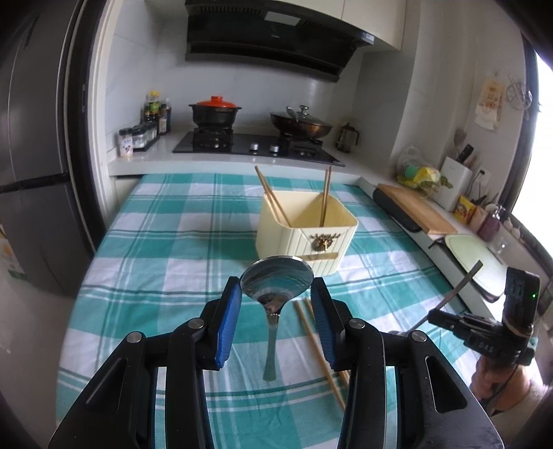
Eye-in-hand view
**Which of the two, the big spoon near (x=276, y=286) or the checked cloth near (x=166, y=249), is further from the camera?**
checked cloth

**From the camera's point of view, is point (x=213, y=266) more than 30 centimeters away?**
Yes

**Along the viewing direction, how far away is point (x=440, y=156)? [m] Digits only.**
0.793

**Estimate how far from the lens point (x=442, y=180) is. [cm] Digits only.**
80.6

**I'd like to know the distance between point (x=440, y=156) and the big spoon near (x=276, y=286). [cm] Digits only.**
113.9

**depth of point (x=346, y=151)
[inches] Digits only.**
49.7

